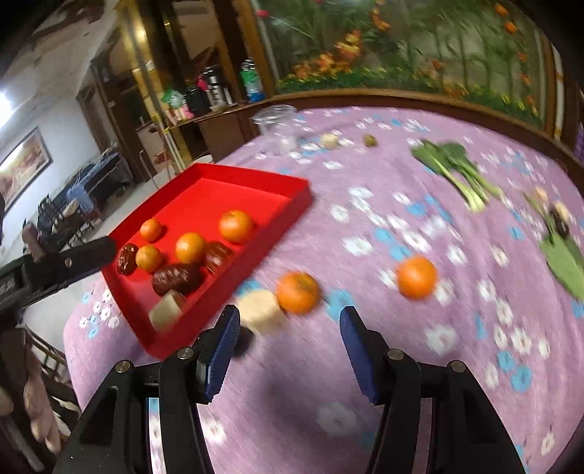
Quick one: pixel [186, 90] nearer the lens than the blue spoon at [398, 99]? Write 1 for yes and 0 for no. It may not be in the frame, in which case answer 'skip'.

skip

Camera-to-beige chunk at [261, 310] range? Round it. It may not be in the frame, in which case answer 'skip'.

16 cm

what's the real distance pixel [267, 335] to pixel [337, 341]
Round it.

5 cm

